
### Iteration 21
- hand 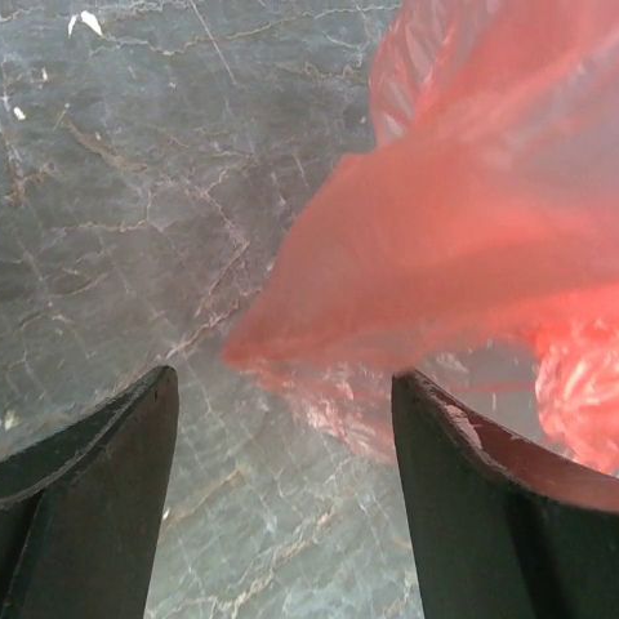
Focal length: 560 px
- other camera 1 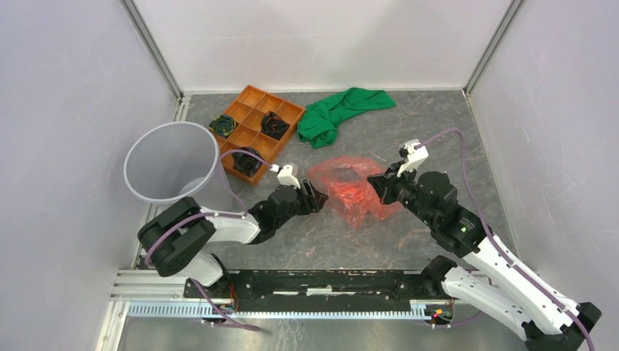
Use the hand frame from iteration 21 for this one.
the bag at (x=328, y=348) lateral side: Right

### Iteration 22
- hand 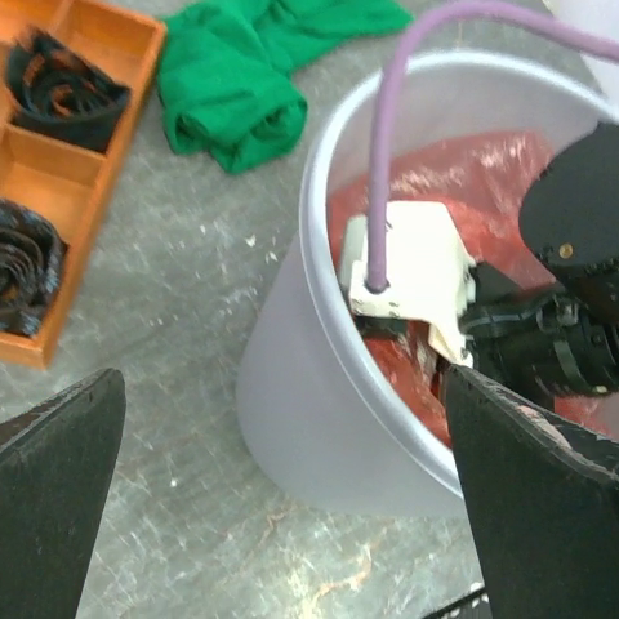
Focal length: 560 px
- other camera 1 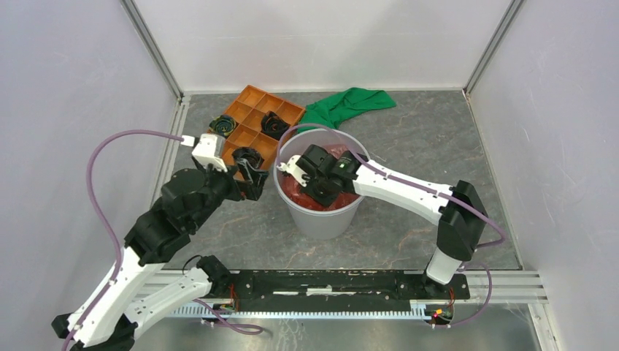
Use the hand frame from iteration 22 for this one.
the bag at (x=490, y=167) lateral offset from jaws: 0.118m right
